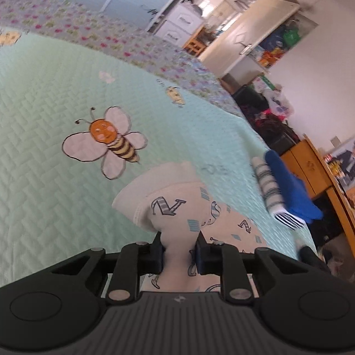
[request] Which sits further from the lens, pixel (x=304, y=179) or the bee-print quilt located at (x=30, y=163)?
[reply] pixel (x=304, y=179)
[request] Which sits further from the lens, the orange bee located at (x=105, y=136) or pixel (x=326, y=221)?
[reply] pixel (x=326, y=221)
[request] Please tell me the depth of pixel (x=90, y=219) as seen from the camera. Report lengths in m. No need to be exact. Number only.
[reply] 0.24
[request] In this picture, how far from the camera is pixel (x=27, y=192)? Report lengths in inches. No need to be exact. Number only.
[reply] 8
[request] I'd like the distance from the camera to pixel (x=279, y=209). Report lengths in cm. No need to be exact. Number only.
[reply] 56
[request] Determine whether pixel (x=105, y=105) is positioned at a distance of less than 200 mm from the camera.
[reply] nope
